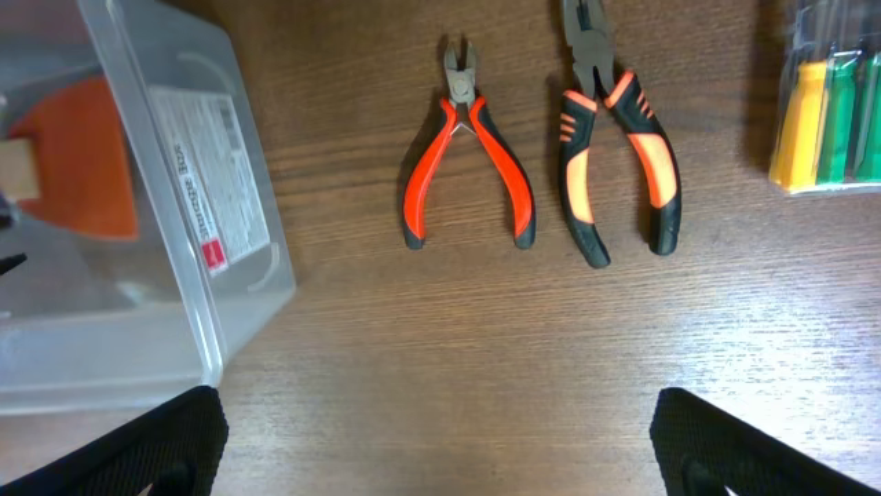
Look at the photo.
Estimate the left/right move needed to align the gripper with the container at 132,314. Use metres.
Left by 0.220 metres.
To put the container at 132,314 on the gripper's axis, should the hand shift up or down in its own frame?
Down.
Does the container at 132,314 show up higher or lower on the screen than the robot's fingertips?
Higher.
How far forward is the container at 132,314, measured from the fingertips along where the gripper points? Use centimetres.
Around 19.6 centimetres.
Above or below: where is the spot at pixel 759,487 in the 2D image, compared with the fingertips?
Below.
